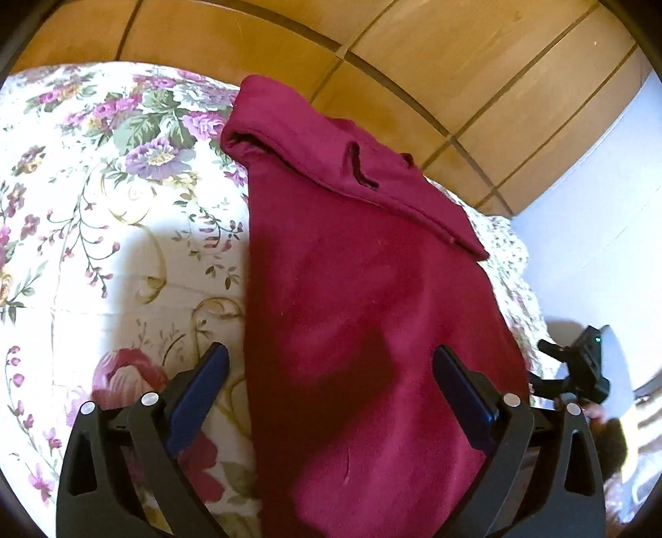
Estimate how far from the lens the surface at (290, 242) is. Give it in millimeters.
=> 186 millimeters
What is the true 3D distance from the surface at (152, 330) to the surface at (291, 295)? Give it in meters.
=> 0.089 meters
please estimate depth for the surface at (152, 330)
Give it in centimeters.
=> 10.6 centimeters
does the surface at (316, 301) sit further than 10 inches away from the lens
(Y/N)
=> N
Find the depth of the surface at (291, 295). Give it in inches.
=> 6.4 inches
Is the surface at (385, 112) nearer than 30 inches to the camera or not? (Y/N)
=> Y
